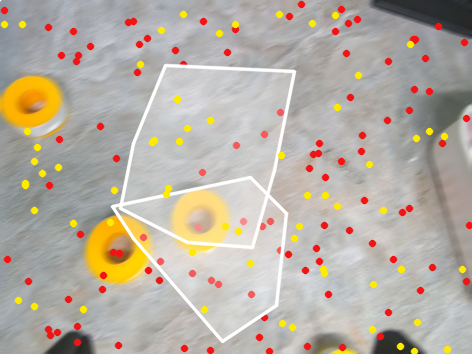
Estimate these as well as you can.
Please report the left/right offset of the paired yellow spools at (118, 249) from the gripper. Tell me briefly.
4.6 inches left, approximately.
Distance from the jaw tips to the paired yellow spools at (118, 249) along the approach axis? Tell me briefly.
The paired yellow spools at (118, 249): 7.4 inches.
